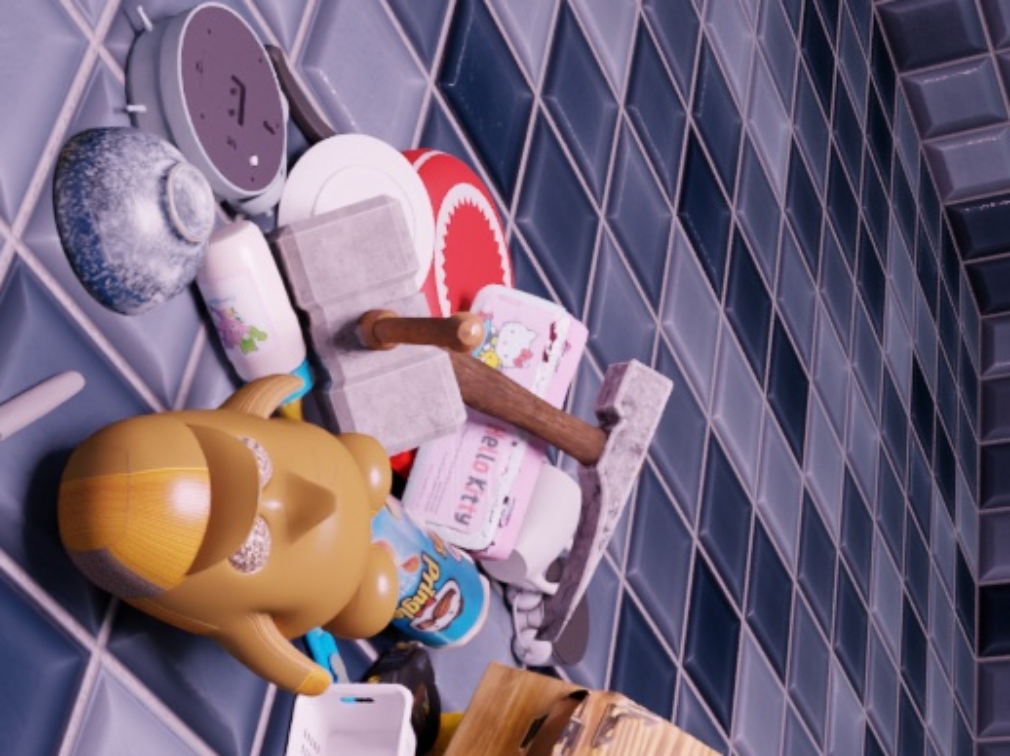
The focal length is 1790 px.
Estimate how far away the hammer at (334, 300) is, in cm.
108.0
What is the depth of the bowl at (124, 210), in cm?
106.8
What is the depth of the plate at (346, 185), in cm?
128.1
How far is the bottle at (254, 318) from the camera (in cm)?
116.6
